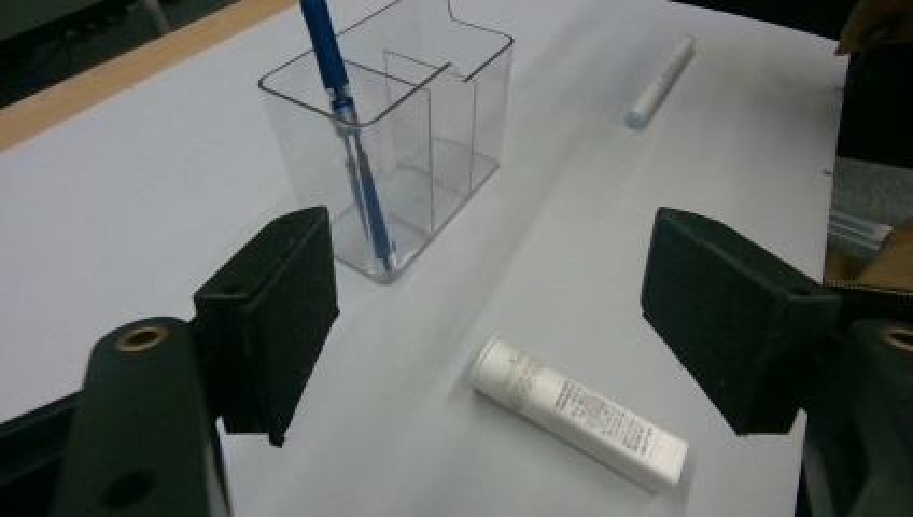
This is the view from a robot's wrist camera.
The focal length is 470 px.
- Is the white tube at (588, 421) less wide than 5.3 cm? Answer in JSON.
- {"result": true}
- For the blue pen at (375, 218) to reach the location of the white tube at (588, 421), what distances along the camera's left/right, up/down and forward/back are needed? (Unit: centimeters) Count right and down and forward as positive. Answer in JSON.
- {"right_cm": 9.0, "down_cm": 8.4, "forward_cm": -3.1}
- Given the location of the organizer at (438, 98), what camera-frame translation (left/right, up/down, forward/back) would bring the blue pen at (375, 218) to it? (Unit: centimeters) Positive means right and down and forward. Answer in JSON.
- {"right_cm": 2.9, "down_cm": -5.3, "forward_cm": -0.8}
